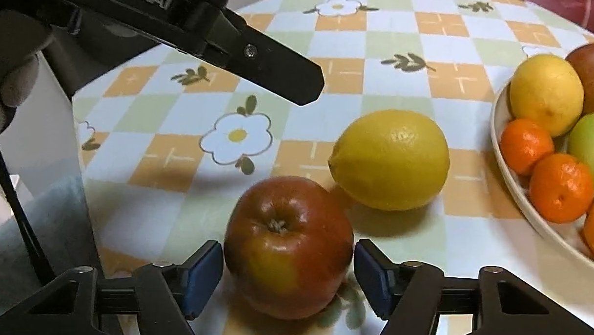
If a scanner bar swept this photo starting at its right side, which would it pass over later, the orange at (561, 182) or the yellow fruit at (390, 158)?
The yellow fruit.
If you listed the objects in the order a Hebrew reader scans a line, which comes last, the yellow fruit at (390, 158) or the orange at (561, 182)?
The yellow fruit.
